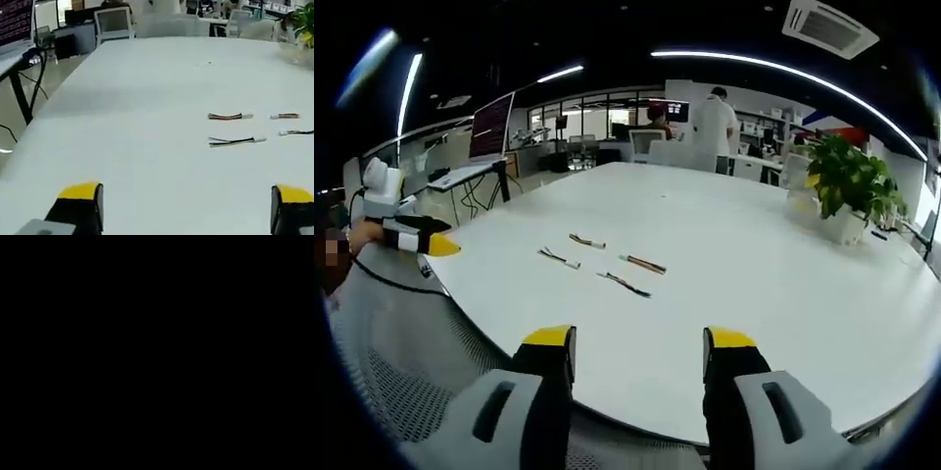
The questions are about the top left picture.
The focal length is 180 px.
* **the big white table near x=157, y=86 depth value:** 0.46 meters
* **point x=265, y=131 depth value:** 0.29 meters
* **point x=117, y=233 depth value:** 0.17 meters
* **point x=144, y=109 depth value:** 0.38 meters
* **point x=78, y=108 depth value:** 0.40 meters
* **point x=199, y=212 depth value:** 0.18 meters
